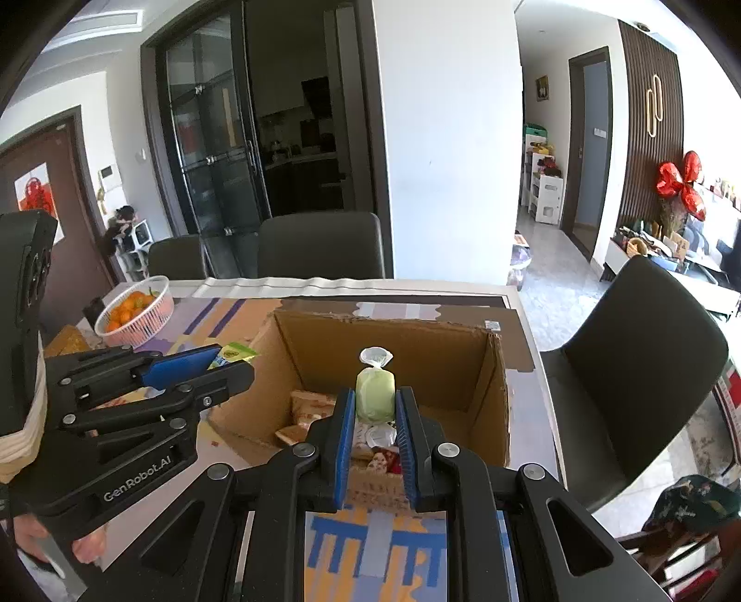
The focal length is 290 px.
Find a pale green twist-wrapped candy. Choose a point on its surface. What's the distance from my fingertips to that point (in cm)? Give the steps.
Where the fingertips would meet: pixel (377, 397), depth ≈ 12.9 cm
Pale green twist-wrapped candy: pixel (374, 387), depth ≈ 12.1 cm
Forward = object depth - fingertip depth = 12.1 - 12.9 = -0.8 cm
Right of the fingertips ≈ -0.1 cm
Down from the fingertips ≈ -0.7 cm
Total distance = √(forward² + right² + down²) = √((-0.8)² + (-0.1)² + (-0.7)²) = 1.1 cm
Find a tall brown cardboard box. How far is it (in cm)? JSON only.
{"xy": [451, 364], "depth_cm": 28.5}
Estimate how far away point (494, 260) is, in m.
1.324
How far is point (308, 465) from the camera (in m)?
0.071
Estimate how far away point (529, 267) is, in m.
2.083
